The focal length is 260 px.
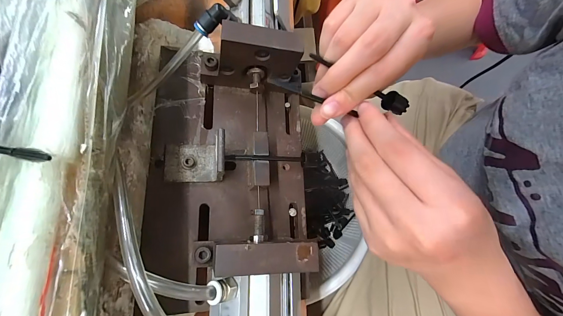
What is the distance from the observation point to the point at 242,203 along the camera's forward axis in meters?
0.243

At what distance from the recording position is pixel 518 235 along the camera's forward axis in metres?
0.217

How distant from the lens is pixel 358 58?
156mm

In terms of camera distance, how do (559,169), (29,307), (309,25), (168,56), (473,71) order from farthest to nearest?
(309,25), (473,71), (168,56), (559,169), (29,307)

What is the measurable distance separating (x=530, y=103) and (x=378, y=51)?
0.161 meters

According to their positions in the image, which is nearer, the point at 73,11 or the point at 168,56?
the point at 73,11

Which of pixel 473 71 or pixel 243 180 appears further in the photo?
pixel 473 71

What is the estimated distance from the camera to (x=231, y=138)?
257 millimetres

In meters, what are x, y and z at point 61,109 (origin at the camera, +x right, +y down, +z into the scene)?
(-0.121, -0.026, 0.141)

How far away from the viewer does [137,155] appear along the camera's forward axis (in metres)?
0.244

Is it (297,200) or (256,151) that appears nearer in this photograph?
(256,151)

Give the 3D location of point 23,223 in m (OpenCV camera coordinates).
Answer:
(-0.120, 0.031, 0.120)

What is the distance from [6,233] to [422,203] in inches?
7.88

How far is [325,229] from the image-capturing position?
21.22 inches

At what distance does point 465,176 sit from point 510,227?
3.60 inches

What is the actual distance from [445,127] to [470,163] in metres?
0.109

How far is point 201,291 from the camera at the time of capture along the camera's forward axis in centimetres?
15.8

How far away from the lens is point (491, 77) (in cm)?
45.8

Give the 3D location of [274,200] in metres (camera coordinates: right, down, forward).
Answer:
(-0.007, 0.042, 0.251)

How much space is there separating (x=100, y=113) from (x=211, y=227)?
12.5 cm

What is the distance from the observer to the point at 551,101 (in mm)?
200

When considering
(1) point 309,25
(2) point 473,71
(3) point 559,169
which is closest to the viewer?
(3) point 559,169

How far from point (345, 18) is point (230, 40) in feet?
0.295
